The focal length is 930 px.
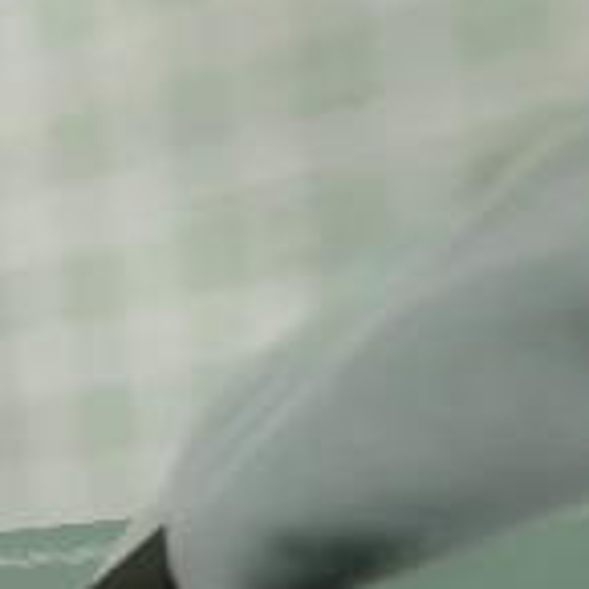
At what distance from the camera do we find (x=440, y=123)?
0.480 meters

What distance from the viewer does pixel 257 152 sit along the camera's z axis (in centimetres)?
51.6

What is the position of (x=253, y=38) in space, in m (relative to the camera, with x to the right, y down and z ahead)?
(-0.023, -0.140, 0.521)

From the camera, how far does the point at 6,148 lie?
22.37 inches

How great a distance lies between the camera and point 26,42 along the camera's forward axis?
56.2 centimetres

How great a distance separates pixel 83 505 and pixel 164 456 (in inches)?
2.56

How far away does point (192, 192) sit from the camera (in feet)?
1.731

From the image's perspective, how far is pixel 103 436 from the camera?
0.546 metres

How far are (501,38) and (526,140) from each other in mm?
51

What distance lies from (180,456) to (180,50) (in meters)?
0.230

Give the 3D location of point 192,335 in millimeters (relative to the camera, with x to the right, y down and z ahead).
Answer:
(-58, 23, 527)

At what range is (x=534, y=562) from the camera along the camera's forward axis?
0.461 meters

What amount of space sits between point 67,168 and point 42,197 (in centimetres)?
2.4

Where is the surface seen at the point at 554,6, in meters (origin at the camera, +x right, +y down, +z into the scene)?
(0.120, -0.134, 0.462)

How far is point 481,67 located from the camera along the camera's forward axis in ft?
1.552

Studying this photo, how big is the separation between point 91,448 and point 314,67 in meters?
0.254

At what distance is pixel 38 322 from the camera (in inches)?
22.21

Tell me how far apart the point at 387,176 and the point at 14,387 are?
0.266m
